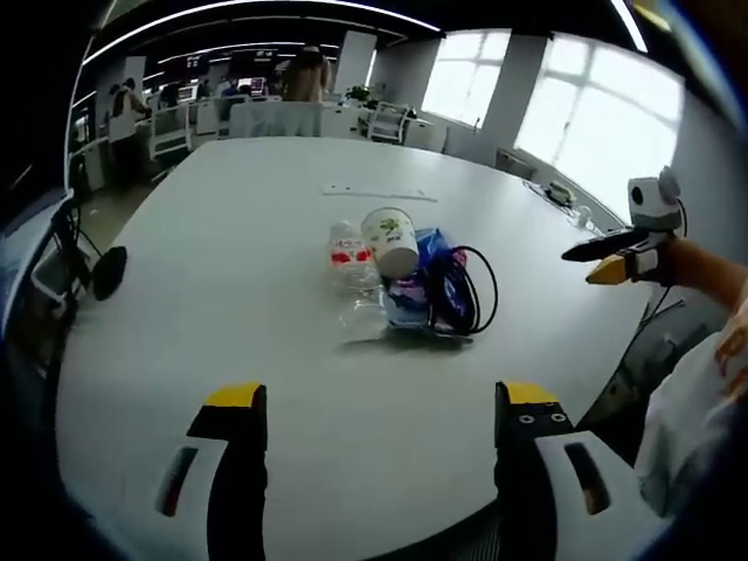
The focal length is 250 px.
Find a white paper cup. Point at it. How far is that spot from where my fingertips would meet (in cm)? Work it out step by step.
Where the fingertips would meet: at (375, 372), depth ≈ 12.4 cm
White paper cup: at (388, 230), depth ≈ 29.8 cm
Ahead = object depth - fingertip depth = 29.8 - 12.4 = 17.4 cm
Right of the fingertips ≈ 1.2 cm
Down from the fingertips ≈ -10.7 cm
Straight-line distance = √(ahead² + right² + down²) = √(17.4² + 1.2² + (-10.7)²) = 20.5 cm
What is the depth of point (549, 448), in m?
0.05
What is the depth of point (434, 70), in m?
3.22
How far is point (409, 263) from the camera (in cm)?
29.4
